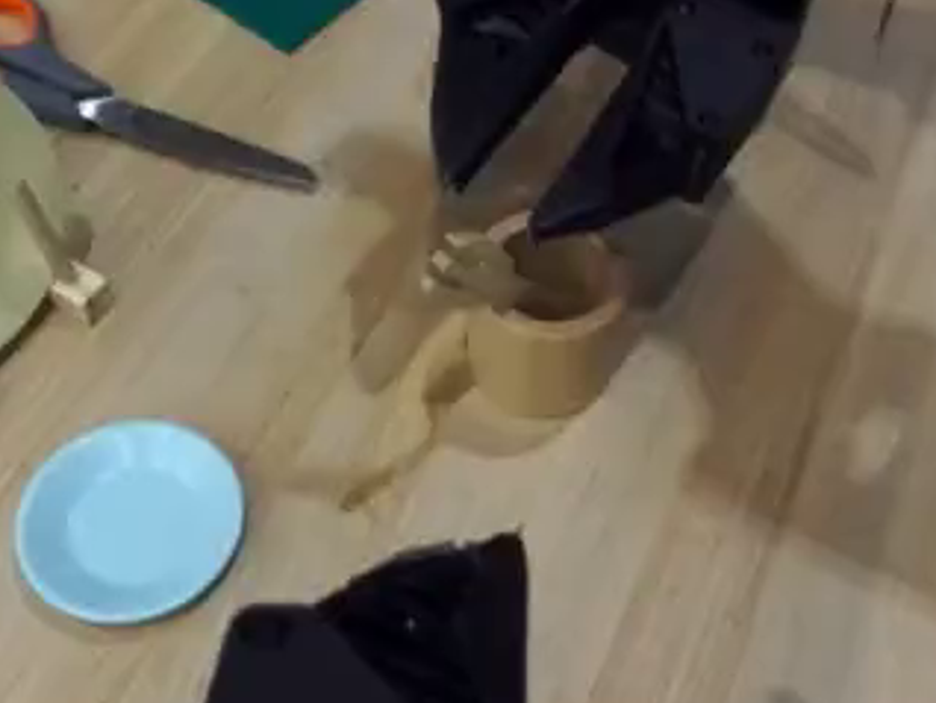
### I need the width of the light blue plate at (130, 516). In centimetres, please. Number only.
7.8

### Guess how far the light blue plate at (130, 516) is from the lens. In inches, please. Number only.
15.3

